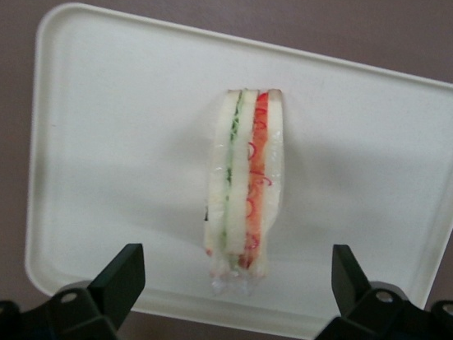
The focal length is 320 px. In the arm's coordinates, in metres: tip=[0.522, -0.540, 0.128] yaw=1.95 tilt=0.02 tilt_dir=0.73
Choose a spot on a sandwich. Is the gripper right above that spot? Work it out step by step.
Sandwich: pixel (246, 193)
Going straight down, the gripper lands at: (246, 203)
Error right in the picture ≈ 0.000 m
Error up in the picture ≈ 0.008 m
Picture right, in the arm's axes = (cos(yaw), sin(yaw)) = (cos(1.95), sin(1.95)) = (-0.370, 0.929)
Picture up, in the arm's axes = (-sin(yaw), cos(yaw)) = (-0.929, -0.370)
Move = error right × picture right + error up × picture up = 0.000 × (-0.370, 0.929) + 0.008 × (-0.929, -0.370) = (-0.007, -0.003) m
Goal = tip + move = (0.522, -0.540) + (-0.007, -0.003) = (0.515, -0.543) m
Length of the move = √((-0.007)² + (-0.003)²) = 0.008 m
Lined up (within 0.02 m)? 0.008 < 0.02, so yes
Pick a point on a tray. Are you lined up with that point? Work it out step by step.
Tray: pixel (99, 109)
Going straight down, the gripper lands at: (246, 203)
Error right in the picture ≈ -0.130 m
Error up in the picture ≈ 0.064 m
Picture right, in the arm's axes = (cos(yaw), sin(yaw)) = (cos(1.95), sin(1.95)) = (-0.370, 0.929)
Picture up, in the arm's axes = (-sin(yaw), cos(yaw)) = (-0.929, -0.370)
Move = error right × picture right + error up × picture up = -0.130 × (-0.370, 0.929) + 0.064 × (-0.929, -0.370) = (-0.011, -0.144) m
Goal = tip + move = (0.522, -0.540) + (-0.011, -0.144) = (0.511, -0.684) m
Length of the move = √((-0.011)² + (-0.144)²) = 0.144 m
Lined up (within 0.02 m)? 0.144 ≥ 0.02, so no
